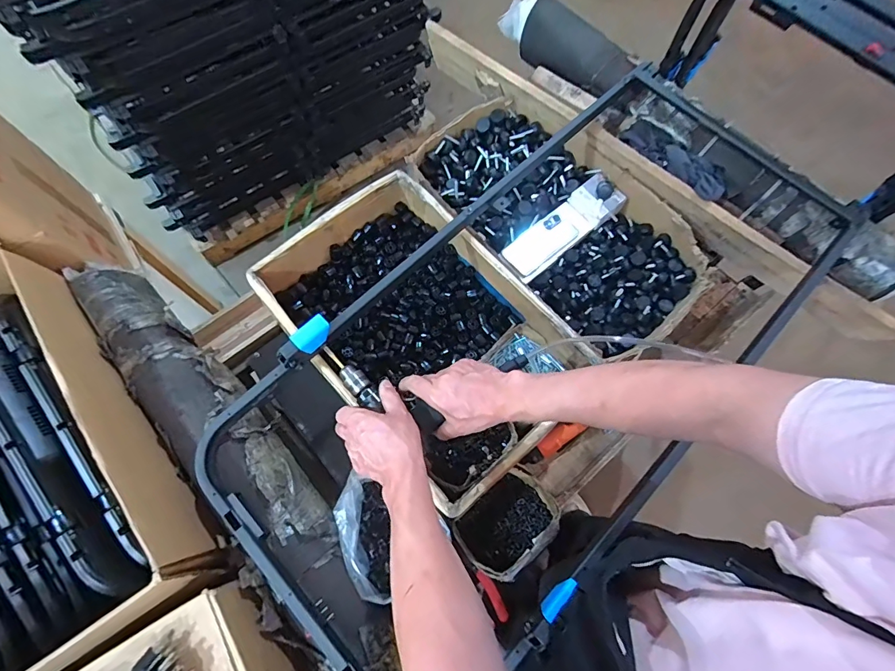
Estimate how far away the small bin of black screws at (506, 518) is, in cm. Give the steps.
Edges: (471, 562), (544, 490)
Real size ≈ 17.7 cm
Apparent size = √((544 - 471)² + (562 - 490)²) = 103 px
Focal length ≈ 430 px
Distance = focal length × real size / apparent size = 430 × 17.7 / 103 = 73.9 cm
